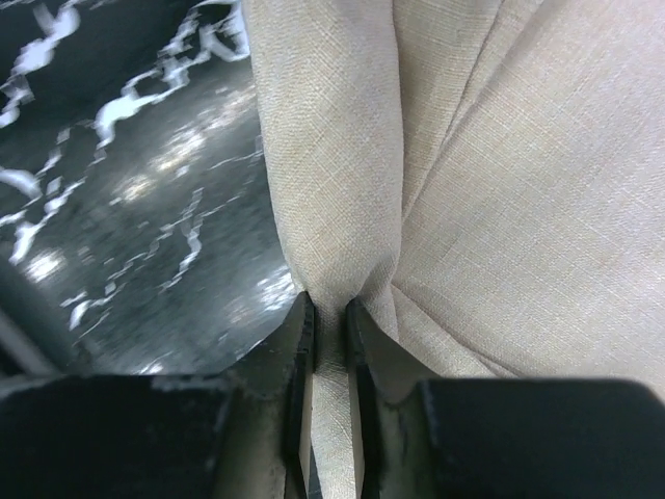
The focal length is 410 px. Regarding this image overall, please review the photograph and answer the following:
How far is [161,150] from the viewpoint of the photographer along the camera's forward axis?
15.1cm

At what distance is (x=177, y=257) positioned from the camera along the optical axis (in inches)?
6.31

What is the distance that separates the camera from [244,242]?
0.157 m

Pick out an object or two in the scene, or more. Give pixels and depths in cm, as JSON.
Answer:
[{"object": "napkin", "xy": [520, 208], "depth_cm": 14.6}]

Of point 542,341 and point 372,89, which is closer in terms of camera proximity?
point 372,89

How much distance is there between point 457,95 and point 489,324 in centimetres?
8.5

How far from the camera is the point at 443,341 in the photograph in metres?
0.157

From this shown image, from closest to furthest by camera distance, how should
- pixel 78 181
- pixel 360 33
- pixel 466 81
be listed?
pixel 360 33 → pixel 466 81 → pixel 78 181

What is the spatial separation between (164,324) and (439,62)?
14.4 centimetres

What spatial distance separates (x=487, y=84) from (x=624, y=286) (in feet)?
0.301

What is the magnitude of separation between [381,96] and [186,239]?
0.301 ft

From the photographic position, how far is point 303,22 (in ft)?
0.366

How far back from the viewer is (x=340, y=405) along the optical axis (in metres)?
0.136

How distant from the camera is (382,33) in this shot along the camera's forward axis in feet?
0.386

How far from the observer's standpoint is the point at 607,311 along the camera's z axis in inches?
6.07

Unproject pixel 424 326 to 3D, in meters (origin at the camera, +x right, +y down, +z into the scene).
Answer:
(0.034, 0.028, 0.156)

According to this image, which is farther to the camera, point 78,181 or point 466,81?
point 78,181

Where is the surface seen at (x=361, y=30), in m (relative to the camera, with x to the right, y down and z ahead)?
(0.007, -0.062, 0.113)
